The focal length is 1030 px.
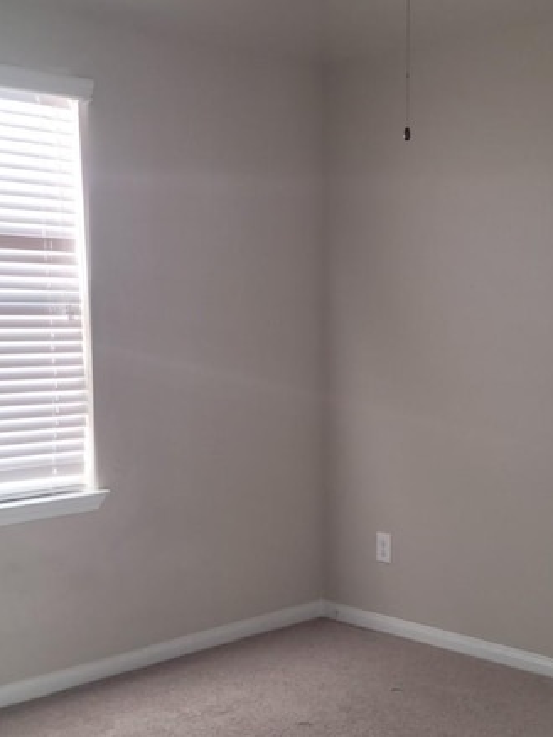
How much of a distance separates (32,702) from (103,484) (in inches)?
31.9

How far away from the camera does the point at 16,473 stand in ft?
12.1

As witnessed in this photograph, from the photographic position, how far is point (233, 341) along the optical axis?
4326 mm

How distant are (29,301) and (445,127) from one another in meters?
1.80

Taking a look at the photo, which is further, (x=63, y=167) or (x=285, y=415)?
(x=285, y=415)

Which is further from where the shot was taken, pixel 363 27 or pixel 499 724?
pixel 363 27

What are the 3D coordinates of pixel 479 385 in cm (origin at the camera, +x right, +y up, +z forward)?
(81, -7, 411)

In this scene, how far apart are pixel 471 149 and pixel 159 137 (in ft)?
4.05

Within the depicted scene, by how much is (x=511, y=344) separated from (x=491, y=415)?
0.97ft

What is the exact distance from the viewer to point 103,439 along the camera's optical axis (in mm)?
3894

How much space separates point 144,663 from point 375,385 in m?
1.51

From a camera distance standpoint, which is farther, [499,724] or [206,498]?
[206,498]

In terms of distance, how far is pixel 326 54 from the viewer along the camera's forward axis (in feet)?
14.9

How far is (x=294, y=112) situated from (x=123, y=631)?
2309 mm

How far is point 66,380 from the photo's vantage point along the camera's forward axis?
3.81 meters

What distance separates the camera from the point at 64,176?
3790mm

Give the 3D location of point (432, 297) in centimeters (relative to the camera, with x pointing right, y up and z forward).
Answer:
(64, 29, 425)

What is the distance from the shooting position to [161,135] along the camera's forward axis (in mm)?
4032

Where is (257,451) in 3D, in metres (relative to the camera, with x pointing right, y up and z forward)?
(-0.08, -0.35, 4.43)

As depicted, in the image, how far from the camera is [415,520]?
4.35 metres

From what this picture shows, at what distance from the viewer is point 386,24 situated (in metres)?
4.20
